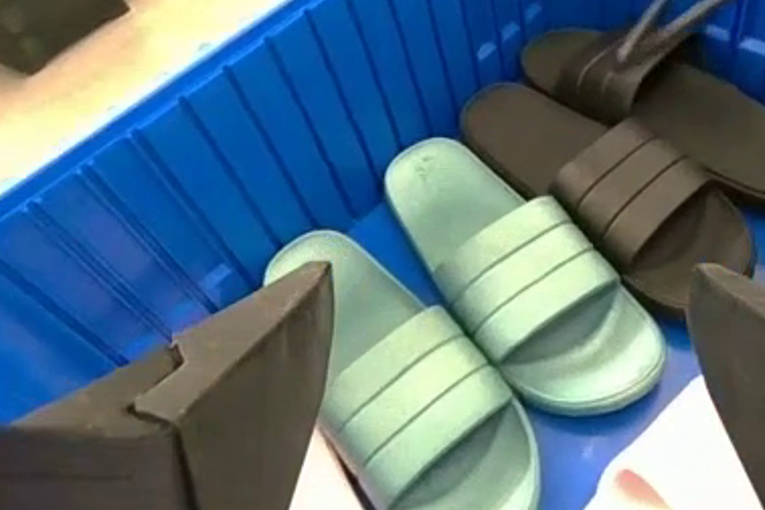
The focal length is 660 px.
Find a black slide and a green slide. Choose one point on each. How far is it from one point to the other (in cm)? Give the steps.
Black slide: at (656, 217), depth ≈ 42.7 cm
Green slide: at (549, 312), depth ≈ 39.3 cm
Gap across the image ≈ 9.3 cm
Depth gap = 42.7 - 39.3 = 3.4 cm
Straight-line distance = √(gap across the image² + depth gap²) = √(9.3² + 3.4²) = 9.9 cm
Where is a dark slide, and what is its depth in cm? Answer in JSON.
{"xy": [763, 158], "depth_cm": 47.8}
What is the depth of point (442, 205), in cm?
49.9
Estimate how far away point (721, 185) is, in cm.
47.6
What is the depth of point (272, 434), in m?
0.08
